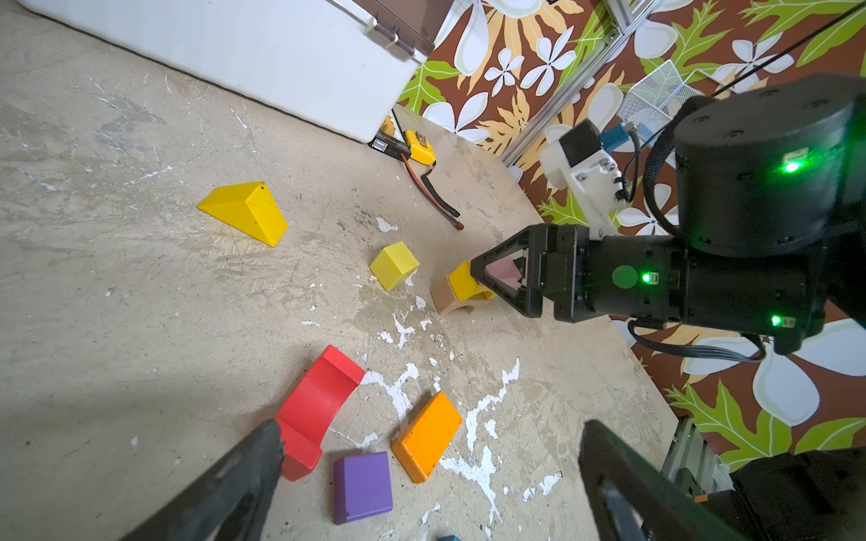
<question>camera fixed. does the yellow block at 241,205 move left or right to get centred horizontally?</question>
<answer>right</answer>
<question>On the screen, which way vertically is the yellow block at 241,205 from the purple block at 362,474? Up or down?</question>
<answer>up</answer>
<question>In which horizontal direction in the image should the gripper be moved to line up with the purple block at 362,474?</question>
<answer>left</answer>
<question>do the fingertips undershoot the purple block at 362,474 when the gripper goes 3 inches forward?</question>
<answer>nope</answer>
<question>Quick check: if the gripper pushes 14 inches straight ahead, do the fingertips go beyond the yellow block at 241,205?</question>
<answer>yep</answer>
